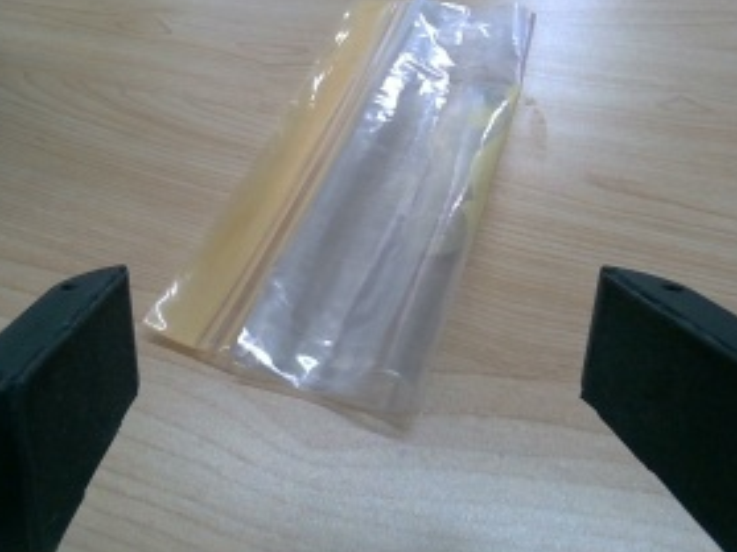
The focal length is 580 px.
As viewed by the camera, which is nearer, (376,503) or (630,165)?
(376,503)

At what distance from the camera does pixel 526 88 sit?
268mm

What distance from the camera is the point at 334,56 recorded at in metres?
0.275

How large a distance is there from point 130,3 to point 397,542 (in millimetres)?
299

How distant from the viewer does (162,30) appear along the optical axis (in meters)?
0.286

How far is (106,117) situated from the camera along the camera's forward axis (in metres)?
0.244

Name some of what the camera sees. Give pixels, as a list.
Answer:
- clear plastic bag (371,212)

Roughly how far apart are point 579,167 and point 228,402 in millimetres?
165

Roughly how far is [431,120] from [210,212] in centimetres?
10.3

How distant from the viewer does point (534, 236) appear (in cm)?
21.6

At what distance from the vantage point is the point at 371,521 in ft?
0.508

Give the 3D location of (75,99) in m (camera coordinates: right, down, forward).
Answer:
(-0.136, -0.082, 0.251)

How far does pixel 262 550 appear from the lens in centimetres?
14.8

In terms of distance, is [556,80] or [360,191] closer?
[360,191]

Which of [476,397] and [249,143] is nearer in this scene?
[476,397]

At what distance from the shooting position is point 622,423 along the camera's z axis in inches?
3.72

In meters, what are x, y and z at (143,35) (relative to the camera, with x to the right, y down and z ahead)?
(-0.116, -0.125, 0.283)

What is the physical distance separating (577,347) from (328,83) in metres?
0.157
